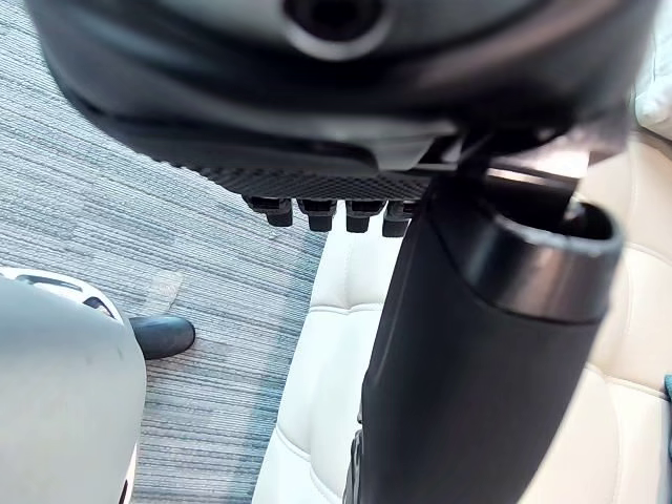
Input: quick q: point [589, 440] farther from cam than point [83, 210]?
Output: no
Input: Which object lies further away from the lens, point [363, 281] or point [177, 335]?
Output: It would be point [177, 335].
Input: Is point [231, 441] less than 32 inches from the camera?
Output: yes
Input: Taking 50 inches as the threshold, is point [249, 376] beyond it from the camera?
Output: no
